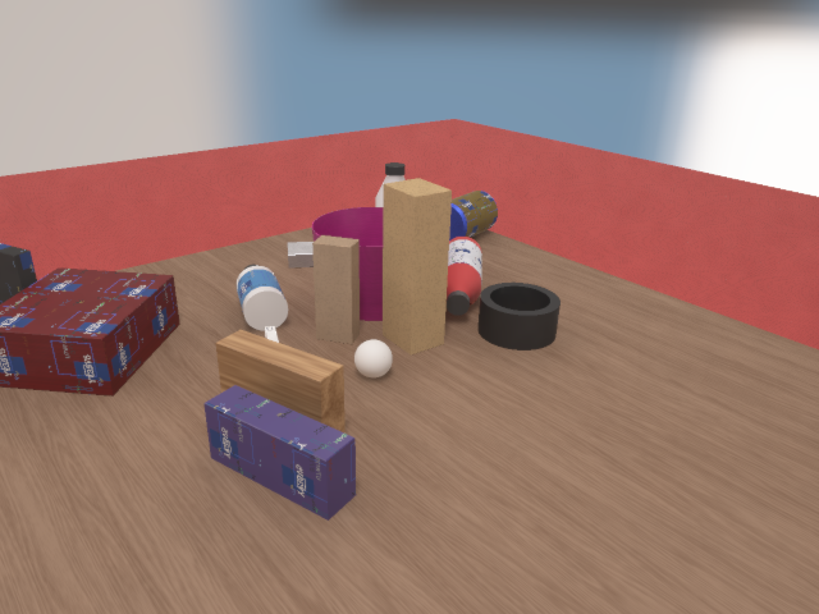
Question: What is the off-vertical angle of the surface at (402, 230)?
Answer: About 0°

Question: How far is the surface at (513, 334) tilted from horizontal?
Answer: About 90°

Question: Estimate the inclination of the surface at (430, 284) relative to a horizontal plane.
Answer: About 90°

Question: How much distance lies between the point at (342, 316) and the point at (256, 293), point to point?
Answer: About 11.3 cm

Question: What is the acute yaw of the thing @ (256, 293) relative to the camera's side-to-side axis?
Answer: About 71°

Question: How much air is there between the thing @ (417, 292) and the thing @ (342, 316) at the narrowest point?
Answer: About 2.9 cm

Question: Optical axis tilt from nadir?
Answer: About 65°

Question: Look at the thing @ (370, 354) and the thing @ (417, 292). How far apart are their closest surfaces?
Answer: About 4.2 cm

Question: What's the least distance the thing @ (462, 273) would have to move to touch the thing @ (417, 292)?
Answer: About 3.5 cm

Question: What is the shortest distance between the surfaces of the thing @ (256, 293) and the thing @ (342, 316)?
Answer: About 4.5 cm

